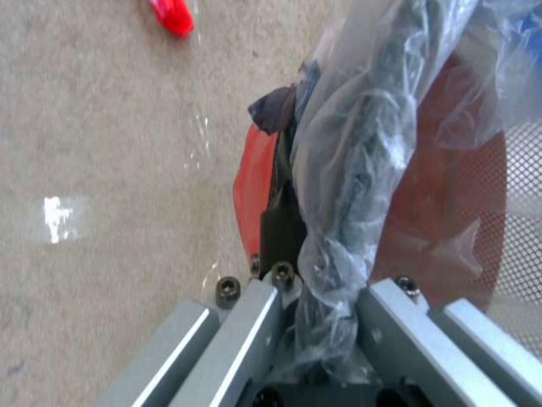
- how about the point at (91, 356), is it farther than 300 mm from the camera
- yes
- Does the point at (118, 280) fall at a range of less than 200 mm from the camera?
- no
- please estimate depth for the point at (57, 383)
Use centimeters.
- 34.2 cm
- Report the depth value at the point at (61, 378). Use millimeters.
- 343 mm
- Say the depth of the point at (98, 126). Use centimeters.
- 38.4 cm
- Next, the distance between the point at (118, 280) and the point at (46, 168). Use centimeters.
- 14.3 cm
